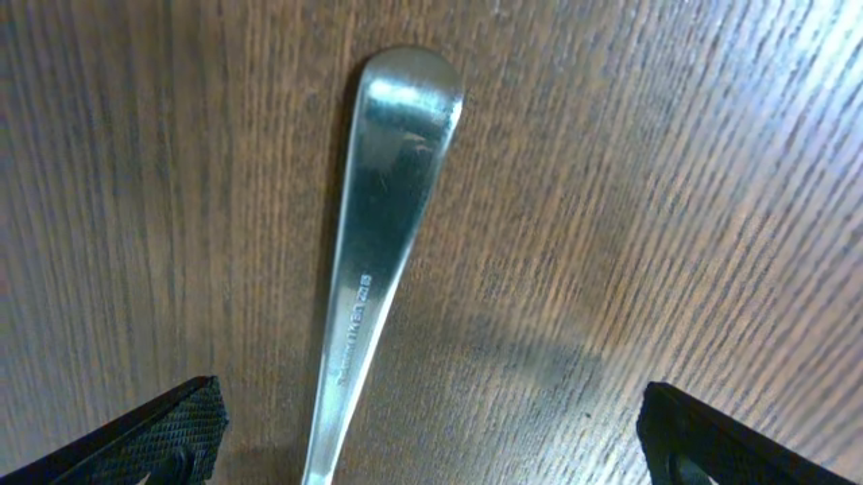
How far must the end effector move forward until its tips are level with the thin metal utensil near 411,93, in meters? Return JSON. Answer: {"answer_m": 0.013}
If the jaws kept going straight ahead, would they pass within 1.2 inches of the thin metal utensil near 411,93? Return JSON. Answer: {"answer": false}
